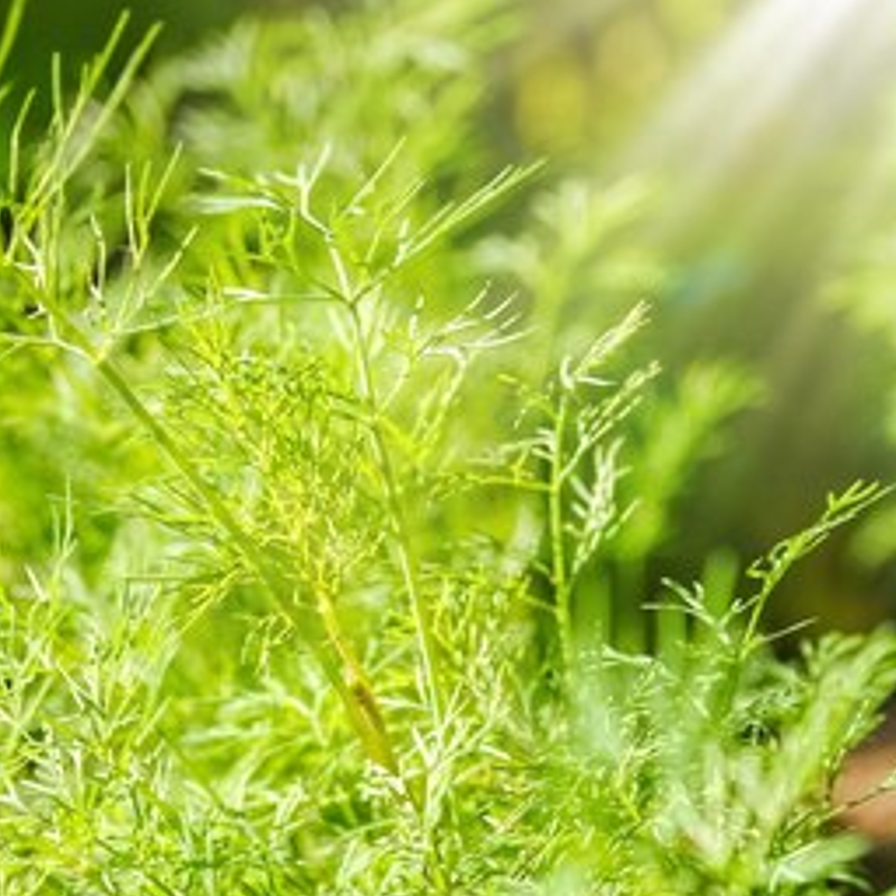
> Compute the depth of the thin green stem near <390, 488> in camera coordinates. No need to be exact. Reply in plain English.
The distance from the camera to the thin green stem near <390, 488> is 45 cm.
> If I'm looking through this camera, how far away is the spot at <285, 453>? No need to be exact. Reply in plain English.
The depth at the spot at <285, 453> is 47 cm.
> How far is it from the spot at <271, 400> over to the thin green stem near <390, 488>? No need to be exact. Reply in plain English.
The distance of the spot at <271, 400> from the thin green stem near <390, 488> is about 3 cm.
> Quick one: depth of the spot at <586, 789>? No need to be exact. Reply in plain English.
Looking through the camera, the spot at <586, 789> is about 44 cm away.
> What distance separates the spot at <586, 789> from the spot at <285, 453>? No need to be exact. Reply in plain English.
distance from the spot at <586, 789> to the spot at <285, 453> is roughly 7 cm
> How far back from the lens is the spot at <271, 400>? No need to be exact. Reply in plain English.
The spot at <271, 400> appears at a camera distance of 47 cm.
